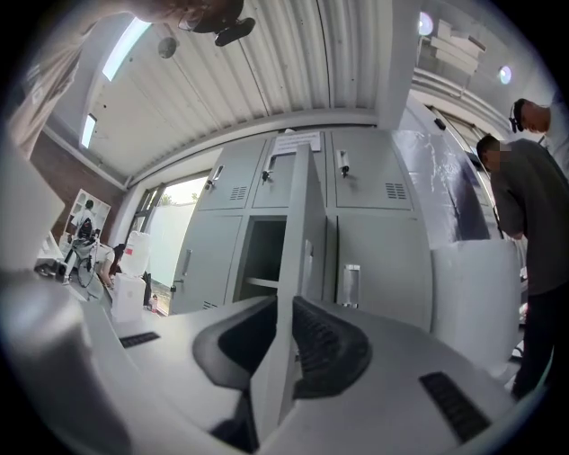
**Question:** Checking: how far is pixel 252,272 from pixel 183,178?
(a) 16 ft
(b) 9 ft
**Answer:** (b) 9 ft

**Question:** Tell me the distance from the viewpoint to pixel 165,203.
(a) 3 ft
(b) 7 ft
**Answer:** (b) 7 ft

**Question:** how far past pixel 252,272 is pixel 183,178, depth-wise
(a) 5 ft
(b) 4 ft
(c) 13 ft
(d) 8 ft
**Answer:** (a) 5 ft

**Question:** What is the Euclidean distance between pixel 252,260 and pixel 182,186?
(a) 4 ft
(b) 2 ft
(c) 8 ft
(d) 16 ft
**Answer:** (c) 8 ft

**Question:** Pixel 182,186 is less than 16 ft from camera, true?
(a) No
(b) Yes
**Answer:** (b) Yes

**Question:** What depth does the camera see pixel 253,143 at?
(a) 4 ft
(b) 2 ft
(c) 1 ft
**Answer:** (b) 2 ft

**Question:** Any idea how far pixel 253,143 is from pixel 186,139?
(a) 10 ft
(b) 7 ft
**Answer:** (b) 7 ft

